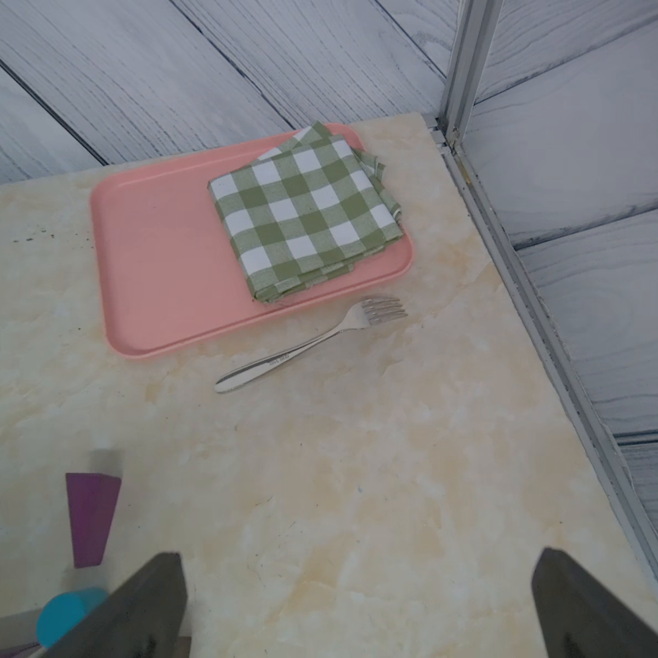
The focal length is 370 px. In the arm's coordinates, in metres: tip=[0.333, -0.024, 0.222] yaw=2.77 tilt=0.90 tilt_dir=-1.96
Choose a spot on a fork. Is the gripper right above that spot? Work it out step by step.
Fork: at (312, 342)
Going straight down, the gripper lands at: (357, 543)
Offset right in the image ~ -0.045 m
Offset up in the image ~ 0.157 m
Image right, in the arm's axes = (cos(yaw), sin(yaw)) = (cos(2.77), sin(2.77)) = (-0.932, 0.363)
Image up, in the arm's axes = (-sin(yaw), cos(yaw)) = (-0.363, -0.932)
Move = offset right * image right + offset up * image up = -0.045 * (-0.932, 0.363) + 0.157 * (-0.363, -0.932) = (-0.015, -0.163) m
Goal = tip + move = (0.333, -0.024) + (-0.015, -0.163) = (0.318, -0.187) m
Length of the move = sqrt((-0.015)**2 + (-0.163)**2) = 0.164 m
Lined up (within 0.02 m)? 0.164 >= 0.02, so no
